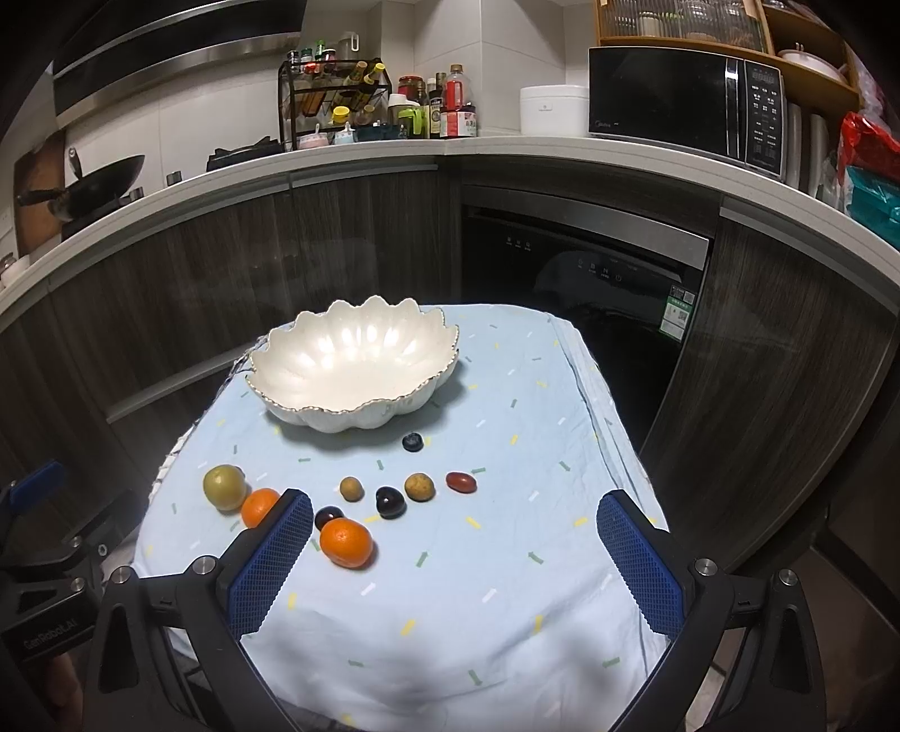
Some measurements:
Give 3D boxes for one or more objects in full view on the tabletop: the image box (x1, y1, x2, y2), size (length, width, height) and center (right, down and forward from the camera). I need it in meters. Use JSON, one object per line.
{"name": "blueberry", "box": [376, 486, 406, 519], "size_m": [0.026, 0.023, 0.019], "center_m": [-0.056, 0.126, 0.295]}

